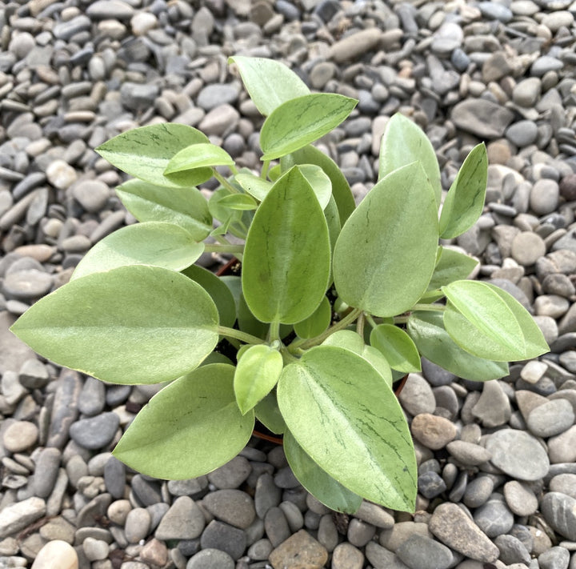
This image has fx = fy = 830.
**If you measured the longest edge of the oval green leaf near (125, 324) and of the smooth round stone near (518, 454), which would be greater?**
The oval green leaf is bigger.

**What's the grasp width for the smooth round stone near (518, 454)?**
My estimate is 2.5 centimeters.

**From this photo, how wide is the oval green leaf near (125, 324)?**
The oval green leaf near (125, 324): about 4.9 centimeters.

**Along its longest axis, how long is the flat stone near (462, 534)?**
Roughly 4.1 centimeters.

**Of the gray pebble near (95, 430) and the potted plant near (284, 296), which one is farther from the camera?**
I think the gray pebble.

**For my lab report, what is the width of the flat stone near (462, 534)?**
1.8 centimeters or so.

